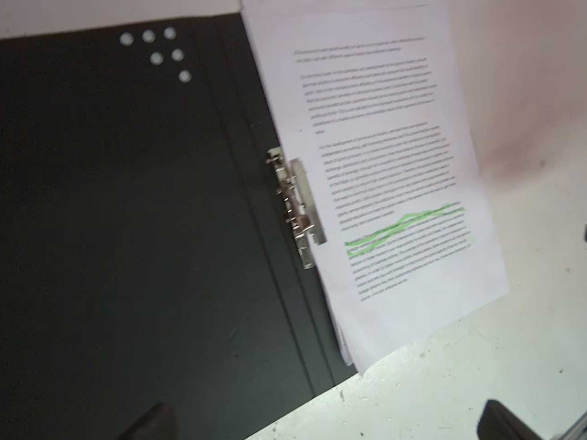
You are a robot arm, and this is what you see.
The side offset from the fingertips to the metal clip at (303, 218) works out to 13 mm to the left.
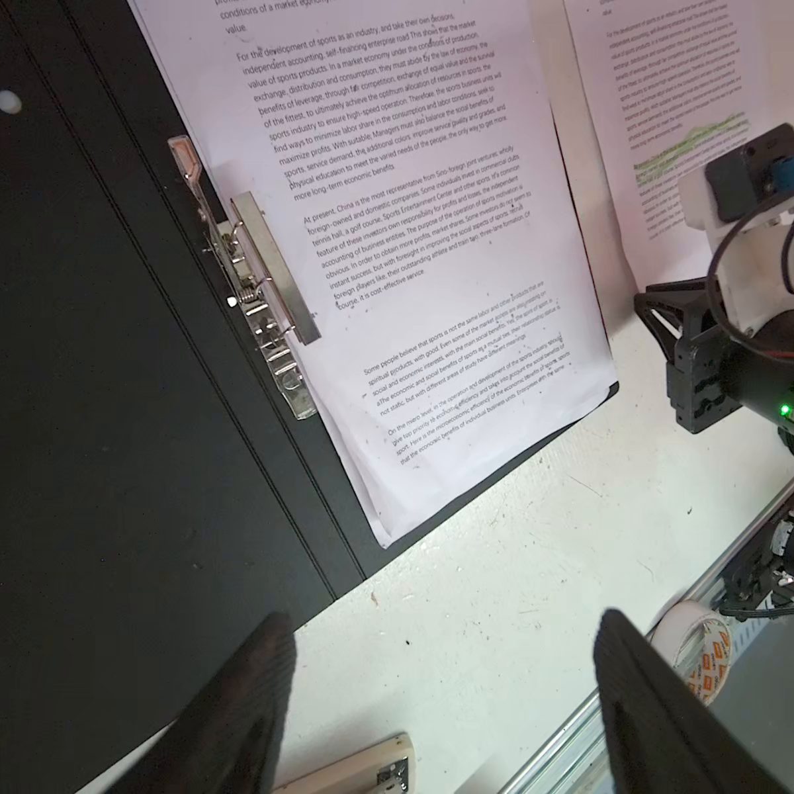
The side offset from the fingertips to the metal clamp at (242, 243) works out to 94 mm to the left.
